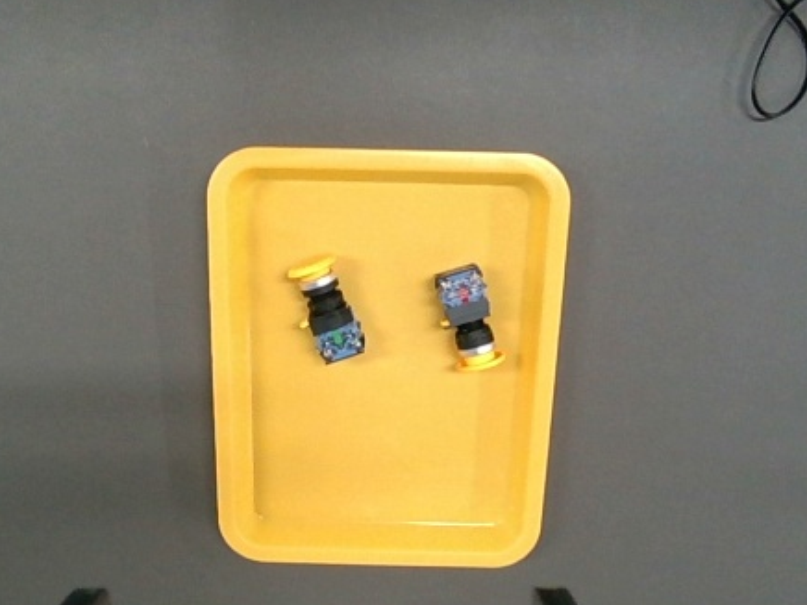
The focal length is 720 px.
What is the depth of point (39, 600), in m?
0.65
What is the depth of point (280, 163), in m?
0.52
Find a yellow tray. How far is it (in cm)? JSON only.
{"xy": [384, 456], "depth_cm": 60.0}
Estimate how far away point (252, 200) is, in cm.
54.7
